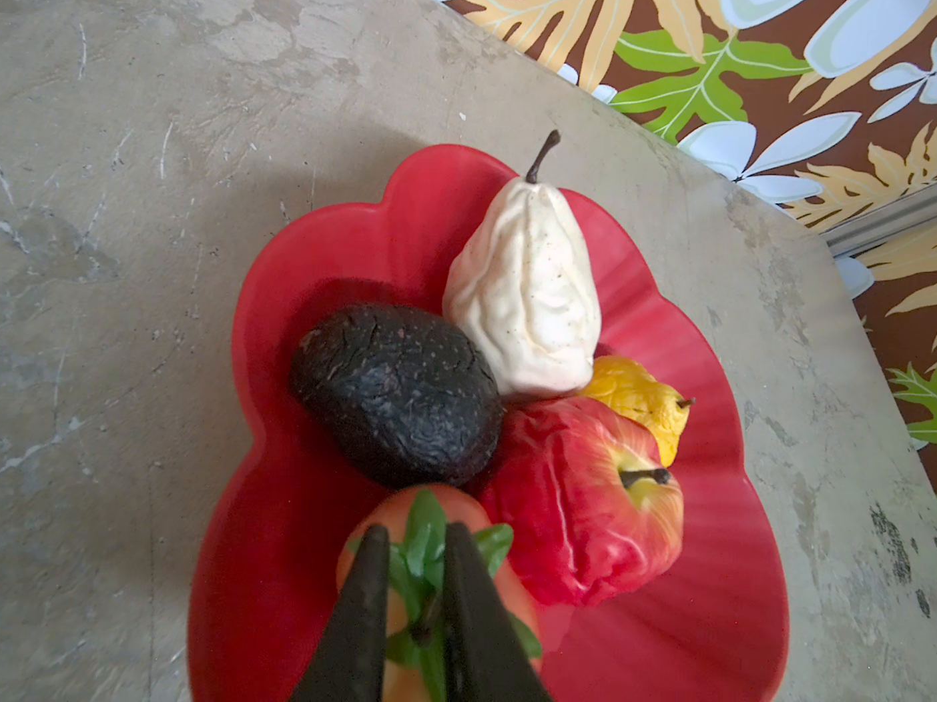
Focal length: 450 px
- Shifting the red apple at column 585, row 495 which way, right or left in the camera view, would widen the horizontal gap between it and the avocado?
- Right
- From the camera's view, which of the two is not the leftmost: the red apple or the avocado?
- The red apple
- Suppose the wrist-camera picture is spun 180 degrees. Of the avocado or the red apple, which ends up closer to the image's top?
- The red apple
